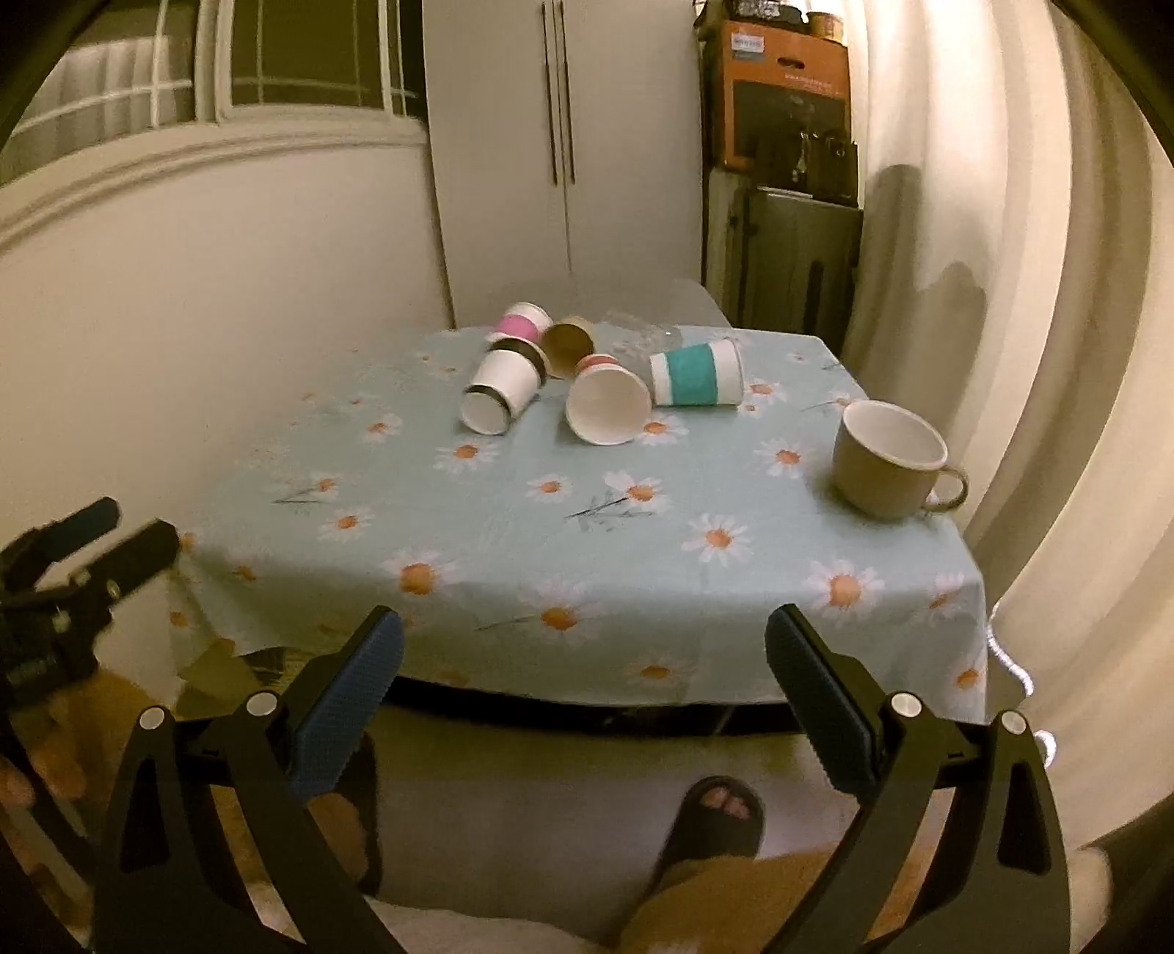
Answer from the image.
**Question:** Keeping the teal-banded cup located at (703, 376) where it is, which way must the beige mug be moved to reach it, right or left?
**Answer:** left

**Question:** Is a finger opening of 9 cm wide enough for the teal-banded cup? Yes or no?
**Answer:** yes

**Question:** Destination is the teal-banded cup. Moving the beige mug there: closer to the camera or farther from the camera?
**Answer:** farther

